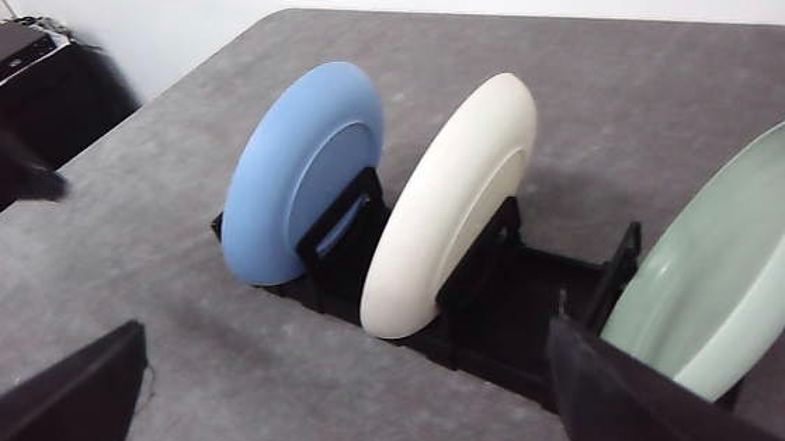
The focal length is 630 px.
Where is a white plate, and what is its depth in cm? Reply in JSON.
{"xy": [451, 207], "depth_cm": 34.9}
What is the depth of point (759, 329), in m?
0.256
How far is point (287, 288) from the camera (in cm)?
56.0
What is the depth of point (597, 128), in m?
0.609
